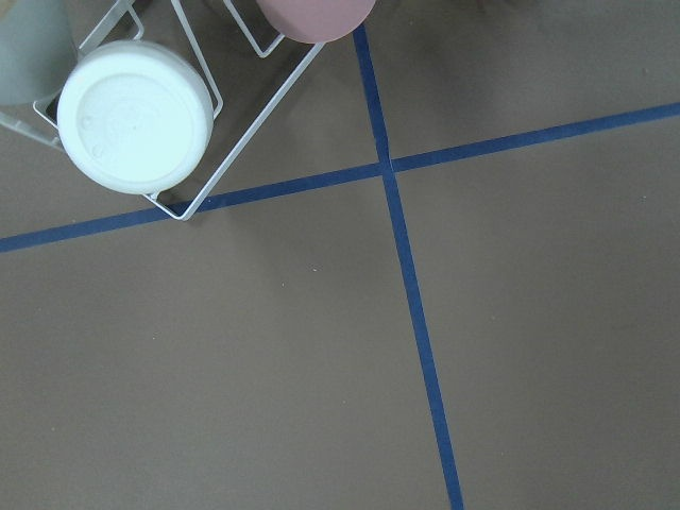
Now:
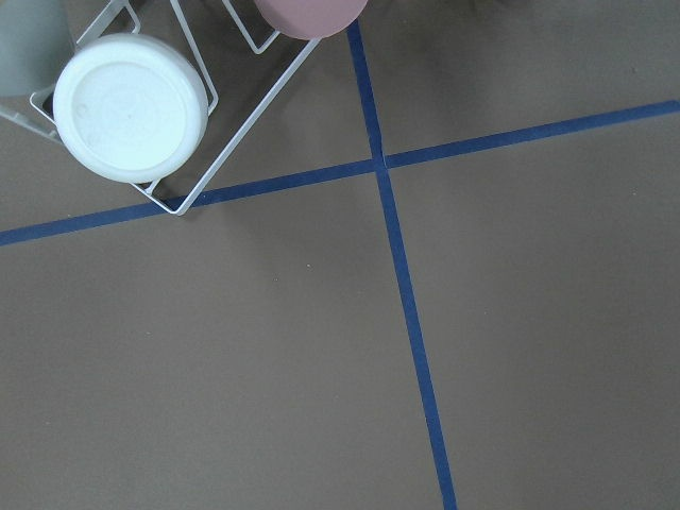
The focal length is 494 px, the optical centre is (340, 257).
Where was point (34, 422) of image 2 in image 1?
[41, 428]
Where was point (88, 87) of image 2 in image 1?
[93, 99]
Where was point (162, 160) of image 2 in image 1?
[169, 171]
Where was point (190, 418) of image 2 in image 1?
[197, 424]
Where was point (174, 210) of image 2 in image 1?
[180, 216]
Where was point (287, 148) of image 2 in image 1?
[292, 152]
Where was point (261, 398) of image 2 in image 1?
[268, 404]
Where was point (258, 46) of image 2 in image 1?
[263, 49]
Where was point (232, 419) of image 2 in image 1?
[238, 425]
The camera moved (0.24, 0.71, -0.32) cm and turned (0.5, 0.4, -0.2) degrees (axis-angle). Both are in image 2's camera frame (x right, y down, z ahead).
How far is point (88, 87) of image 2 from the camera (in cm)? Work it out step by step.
Match in image 1: (93, 99)
Lens distortion: small
Without the rotation = (93, 99) rotated by (-0.5, -0.4, 0.2) degrees = (90, 102)
Shift in y = 102 - 87 = 15 px
Pixels from centre = 102 - 257 = -155 px
Depth = (focal length · move down - pixels from centre · move ahead) / shift = (494 · 0.71 - (-155) · (-0.32)) / 15 = (350.74 - 49.6) / 15 = 301.14 / 15 = 20.1 cm
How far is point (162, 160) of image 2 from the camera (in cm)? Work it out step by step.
Match in image 1: (169, 171)
Lens distortion: small
Without the rotation = (169, 171) rotated by (-0.5, -0.4, 0.2) degrees = (166, 175)
Shift in y = 175 - 160 = 15 px
Pixels from centre = 175 - 257 = -82 px
Depth = (focal length · move down - pixels from centre · move ahead) / shift = (494 · 0.71 - (-82) · (-0.32)) / 15 = (350.74 - 26.24) / 15 = 324.5 / 15 = 21.6 cm
